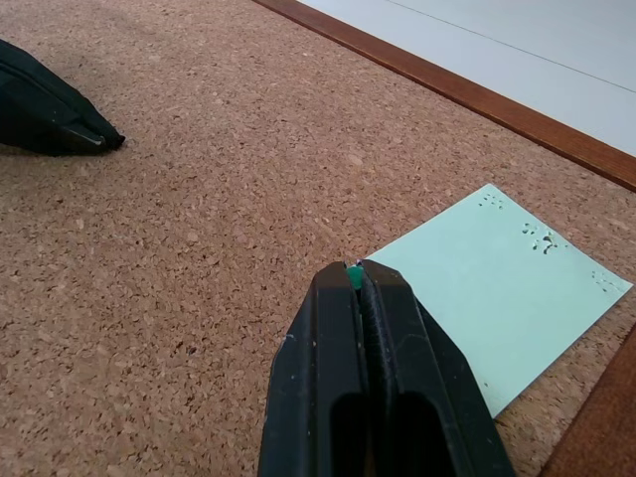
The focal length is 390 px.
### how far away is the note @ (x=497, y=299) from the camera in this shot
Roughly 10.5 centimetres.

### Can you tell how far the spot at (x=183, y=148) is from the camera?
Looks like 14.3 centimetres.

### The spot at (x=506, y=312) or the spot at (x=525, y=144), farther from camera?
The spot at (x=525, y=144) is more distant.

